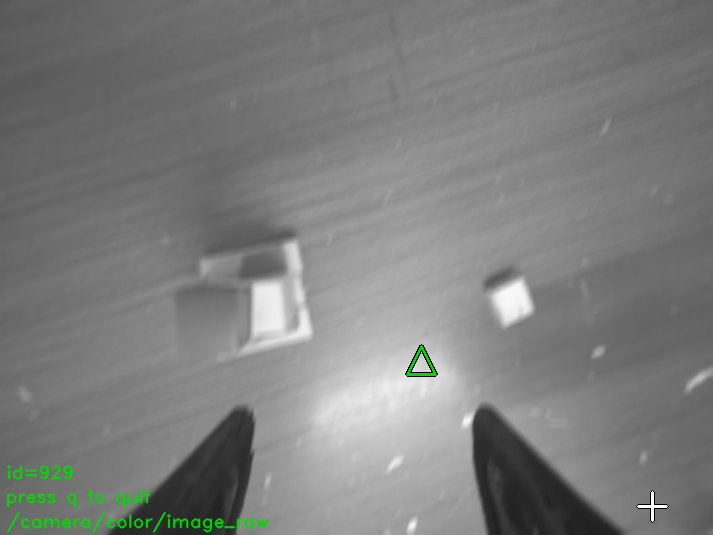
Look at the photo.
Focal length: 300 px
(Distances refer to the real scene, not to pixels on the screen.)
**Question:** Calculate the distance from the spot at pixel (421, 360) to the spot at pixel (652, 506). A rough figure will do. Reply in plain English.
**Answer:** I'd say 27 cm.

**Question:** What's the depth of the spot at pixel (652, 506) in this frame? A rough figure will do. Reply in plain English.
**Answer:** Estimated at 30 cm.

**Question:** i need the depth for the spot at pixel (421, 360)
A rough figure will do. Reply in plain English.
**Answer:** 26 cm.

